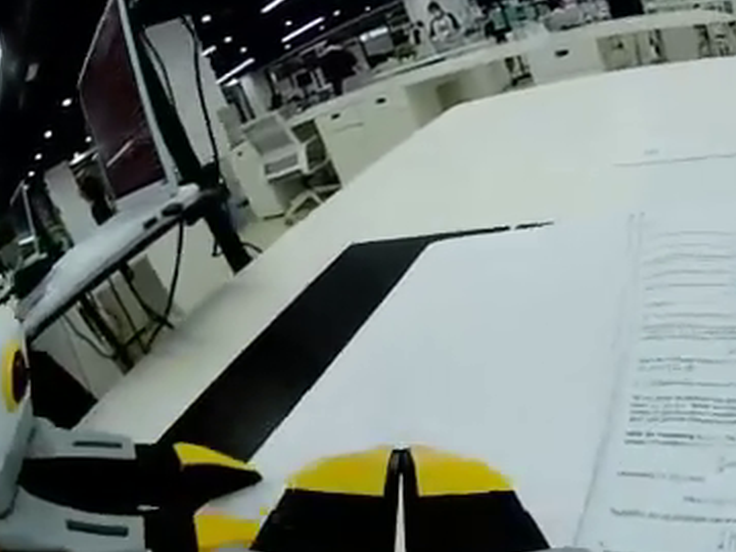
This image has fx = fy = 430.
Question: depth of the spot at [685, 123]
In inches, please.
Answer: 15 inches

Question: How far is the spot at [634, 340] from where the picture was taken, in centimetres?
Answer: 18 centimetres

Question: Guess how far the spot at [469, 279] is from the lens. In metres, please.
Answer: 0.31 metres

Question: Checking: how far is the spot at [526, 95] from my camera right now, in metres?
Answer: 0.84 metres

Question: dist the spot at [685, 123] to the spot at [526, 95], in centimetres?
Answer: 50 centimetres

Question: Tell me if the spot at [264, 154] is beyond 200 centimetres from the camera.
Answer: yes

